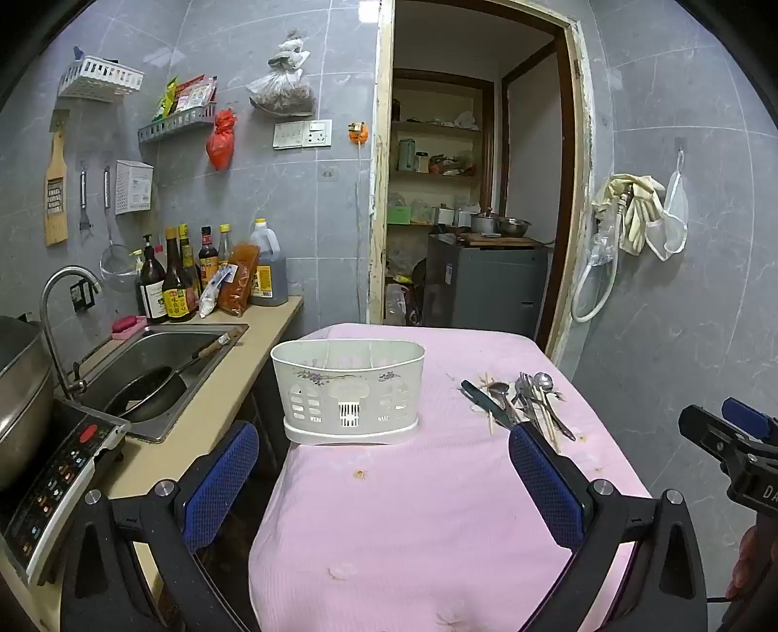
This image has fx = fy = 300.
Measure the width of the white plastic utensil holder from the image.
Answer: approx. 7.0 inches
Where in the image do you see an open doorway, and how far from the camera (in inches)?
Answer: (477, 195), 77.1 inches
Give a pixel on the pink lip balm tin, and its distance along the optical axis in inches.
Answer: This photo doesn't show any pink lip balm tin.
